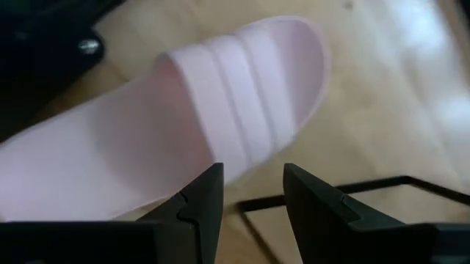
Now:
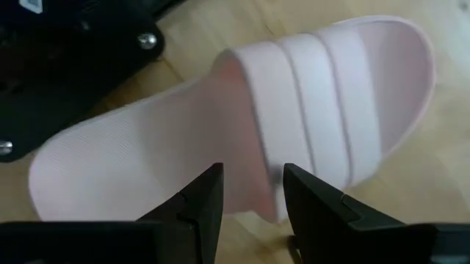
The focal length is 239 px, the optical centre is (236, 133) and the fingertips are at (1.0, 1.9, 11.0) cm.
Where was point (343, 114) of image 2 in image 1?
[264, 102]
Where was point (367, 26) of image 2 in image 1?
[276, 25]
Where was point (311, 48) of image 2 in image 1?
[232, 47]
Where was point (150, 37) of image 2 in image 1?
[90, 42]
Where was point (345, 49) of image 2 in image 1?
[260, 46]
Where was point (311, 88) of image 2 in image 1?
[236, 81]
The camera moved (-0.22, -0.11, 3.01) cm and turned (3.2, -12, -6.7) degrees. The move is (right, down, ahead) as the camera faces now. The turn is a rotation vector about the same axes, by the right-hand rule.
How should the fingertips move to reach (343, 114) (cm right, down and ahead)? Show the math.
Same point in image 1: (264, 102)
Lens distortion: small
With the camera's turn undone = (264, 102) rotated by (-3.2, 12, 6.7) degrees = (319, 121)
Disparity in x = 319 - 343 = -24 px
Pixels from centre = 319 - 236 = 83 px
Depth = (focal length × move right - pixels from centre × move ahead) / disparity = (239 × (-0.22) - 83 × 3.01) / (-24) = (-52.58 - 249.83) / (-24) = -302.41 / (-24) = 12.6 cm
Right of the camera = (x - centre x) × depth / focal length = (343 - 236) × 12.6 / 239 = 5.6 cm
Down from the camera = (y - centre y) × depth / focal length = (114 - 133) × 12.6 / 239 = -1.0 cm
Offset = (right, down, depth) - fingertips = (5.6, -1.0, 12.6) - (1.0, 1.9, 11.0) = (4.6, -2.9, 1.6) cm
Would the fingertips close on that exact spot? no
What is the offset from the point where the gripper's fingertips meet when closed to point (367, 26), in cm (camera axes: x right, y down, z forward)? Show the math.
Same point in image 1: (276, 25)
Lens distortion: small
With the camera's turn undone = (276, 25) rotated by (-3.2, 12, 6.7) degrees = (341, 43)
Disparity in x = 341 - 367 = -26 px
Pixels from centre = 341 - 236 = 105 px
Depth = (focal length × move right - pixels from centre × move ahead) / disparity = (239 × (-0.22) - 105 × 3.01) / (-26) = (-52.58 - 316.05) / (-26) = -368.63 / (-26) = 14.2 cm
Right of the camera ≈ 7.9 cm
Down from the camera ≈ -6.5 cm
Offset = (right, down, depth) - fingertips = (7.9, -6.5, 14.2) - (1.0, 1.9, 11.0) = (6.9, -8.4, 3.2) cm
Would the fingertips close on that exact spot? no
